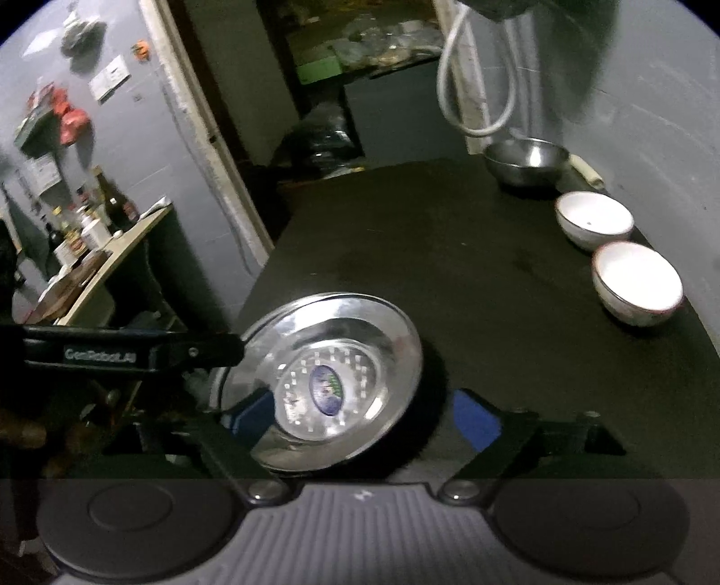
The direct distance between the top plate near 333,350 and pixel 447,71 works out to 23.4 inches.
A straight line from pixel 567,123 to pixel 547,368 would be 18.2 inches long.
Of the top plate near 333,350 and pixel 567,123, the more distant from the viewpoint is pixel 567,123.
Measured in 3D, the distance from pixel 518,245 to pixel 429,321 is 5.5 inches.
